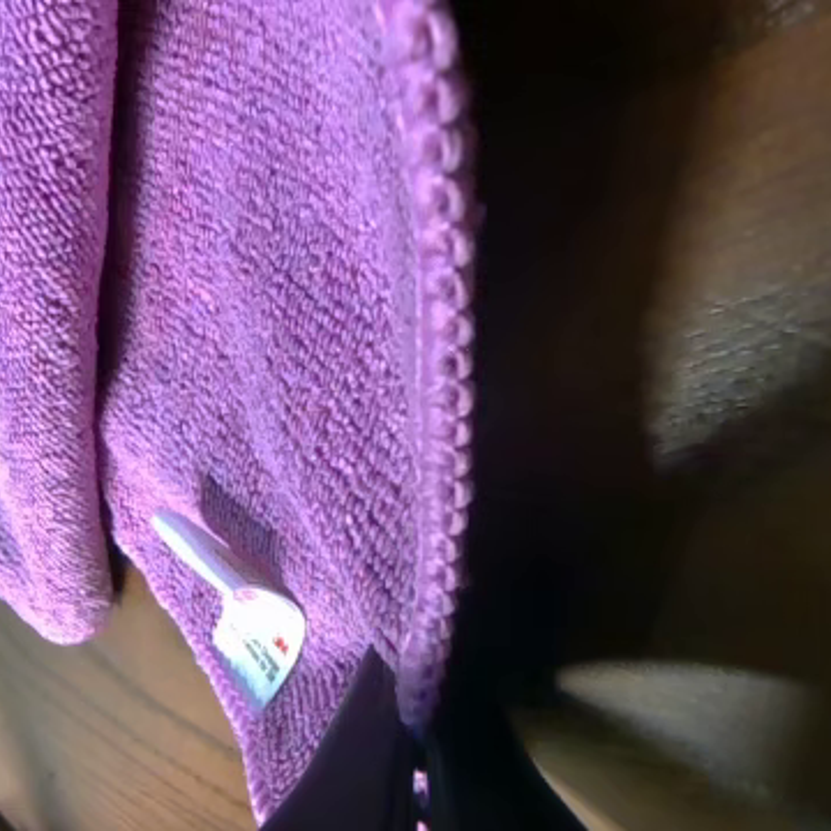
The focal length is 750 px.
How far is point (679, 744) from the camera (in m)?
0.074
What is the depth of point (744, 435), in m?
0.060
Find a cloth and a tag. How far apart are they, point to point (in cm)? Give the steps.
Cloth: pixel (178, 165), depth ≈ 10.6 cm
Tag: pixel (261, 622), depth ≈ 12.1 cm
Difference across the image ≈ 6.9 cm
Depth difference = 12.1 - 10.6 = 1.5 cm
Straight-line distance = √(difference across the image² + depth difference²) = √(6.9² + 1.5²) = 7.1 cm
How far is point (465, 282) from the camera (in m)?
0.067
